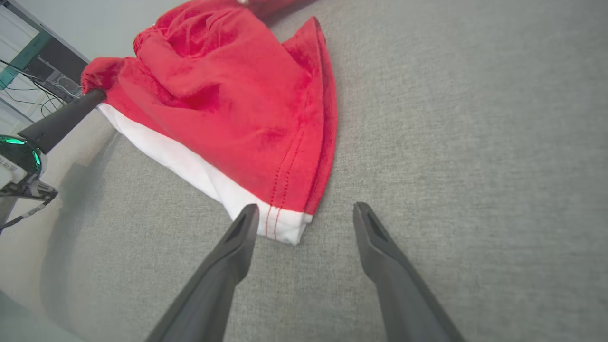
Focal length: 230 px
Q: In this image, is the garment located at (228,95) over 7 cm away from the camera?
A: Yes
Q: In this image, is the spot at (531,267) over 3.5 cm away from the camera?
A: Yes
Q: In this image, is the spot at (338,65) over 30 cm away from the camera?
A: No
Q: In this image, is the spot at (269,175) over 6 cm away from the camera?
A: Yes
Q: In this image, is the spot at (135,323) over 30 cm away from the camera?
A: No
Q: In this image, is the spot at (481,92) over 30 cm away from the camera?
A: No
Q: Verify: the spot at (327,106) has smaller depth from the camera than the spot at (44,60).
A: Yes
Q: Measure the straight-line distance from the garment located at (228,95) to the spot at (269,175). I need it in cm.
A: 6.7
